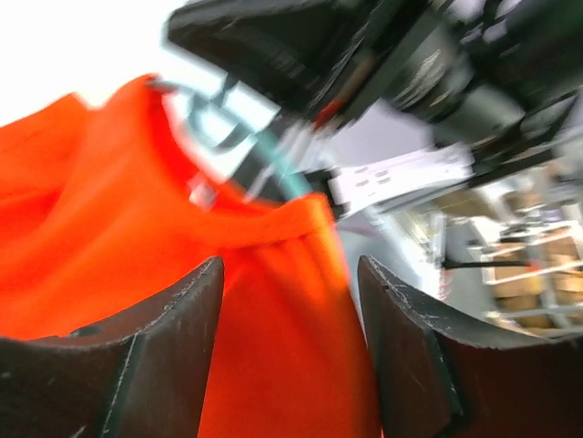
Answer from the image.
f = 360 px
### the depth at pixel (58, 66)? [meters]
0.410 meters, roughly.

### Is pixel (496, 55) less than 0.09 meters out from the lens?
no

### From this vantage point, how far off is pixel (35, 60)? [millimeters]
Looks like 393 millimeters.

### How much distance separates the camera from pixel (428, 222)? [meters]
Close to 1.053 meters.

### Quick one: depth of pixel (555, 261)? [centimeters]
337.2 centimeters.

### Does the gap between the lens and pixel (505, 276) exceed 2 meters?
yes

